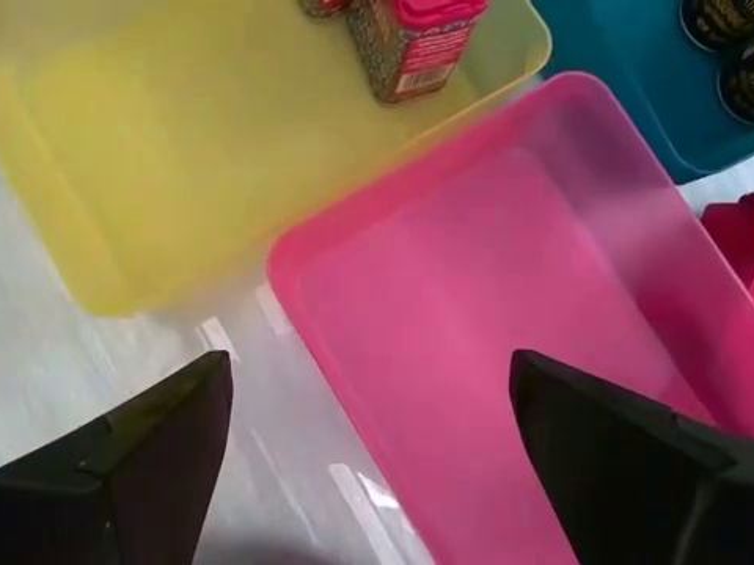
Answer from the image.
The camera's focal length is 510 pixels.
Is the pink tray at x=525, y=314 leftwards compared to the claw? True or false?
False.
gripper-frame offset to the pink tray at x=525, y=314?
104 mm right, 64 mm down, 173 mm forward.
